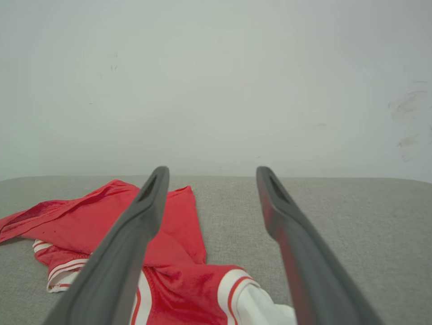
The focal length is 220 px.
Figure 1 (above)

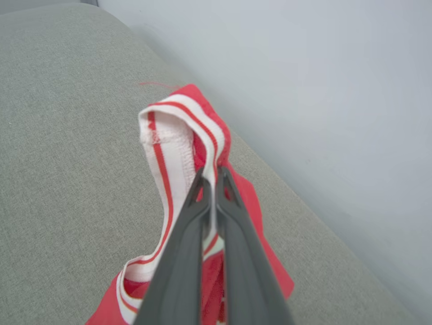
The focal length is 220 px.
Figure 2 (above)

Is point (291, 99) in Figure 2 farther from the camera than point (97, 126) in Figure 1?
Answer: No
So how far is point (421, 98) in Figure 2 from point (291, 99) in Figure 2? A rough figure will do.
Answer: 19 cm
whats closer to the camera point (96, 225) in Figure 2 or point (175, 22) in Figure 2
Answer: Point (96, 225) in Figure 2
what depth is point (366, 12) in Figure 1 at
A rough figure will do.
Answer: 46 cm
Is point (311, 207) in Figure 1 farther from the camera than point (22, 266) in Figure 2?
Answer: Yes
